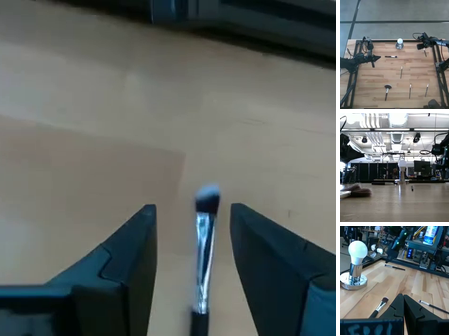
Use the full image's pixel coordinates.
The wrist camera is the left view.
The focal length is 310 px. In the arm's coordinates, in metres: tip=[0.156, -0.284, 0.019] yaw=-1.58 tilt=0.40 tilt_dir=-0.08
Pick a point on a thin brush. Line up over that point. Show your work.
Thin brush: at (202, 254)
Spot straight below the gripper: (189, 210)
Offset right in the picture ≈ 0.005 m
Offset up in the picture ≈ -0.020 m
Picture right, in the arm's axes = (cos(yaw), sin(yaw)) = (cos(-1.58), sin(-1.58)) = (-0.009, -1.000)
Picture up, in the arm's axes = (-sin(yaw), cos(yaw)) = (1.000, -0.009)
Move = offset right × picture right + offset up × picture up = 0.005 × (-0.009, -1.000) + (-0.020) × (1.000, -0.009) = (-0.020, -0.005) m
Target = tip + move = (0.156, -0.284) + (-0.020, -0.005) = (0.136, -0.289) m
Distance to move = √((-0.020)² + (-0.005)²) = 0.021 m
Already lined up (within 0.02 m)? 0.021 ≥ 0.02, so no
